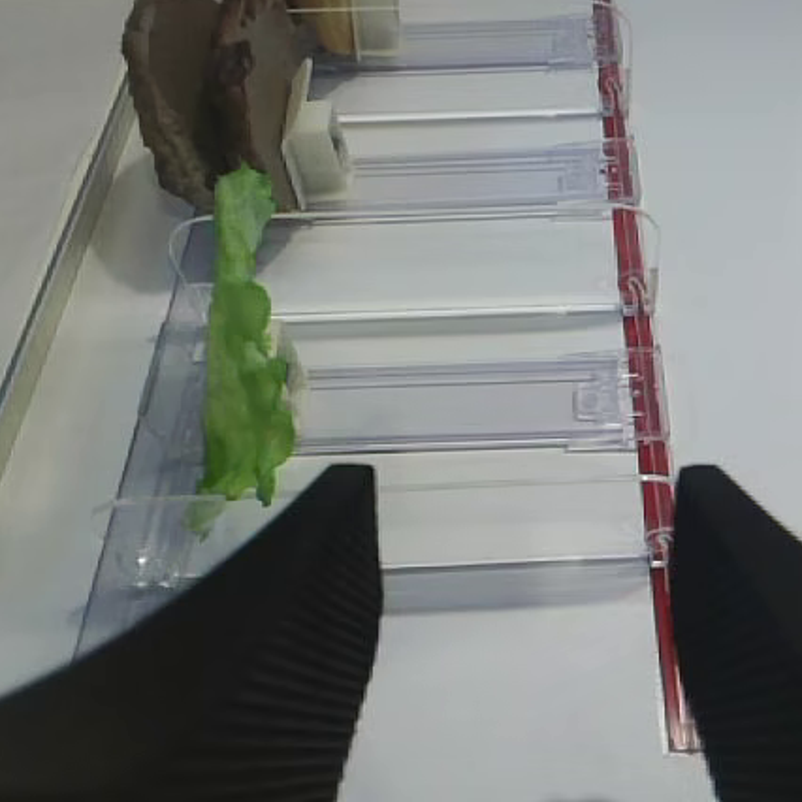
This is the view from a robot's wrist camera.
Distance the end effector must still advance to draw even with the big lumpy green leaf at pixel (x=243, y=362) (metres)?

About 0.115 m.

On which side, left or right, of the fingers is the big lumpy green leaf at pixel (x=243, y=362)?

Left.

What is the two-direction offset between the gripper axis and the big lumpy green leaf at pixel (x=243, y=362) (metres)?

Left 0.074 m, down 0.030 m.

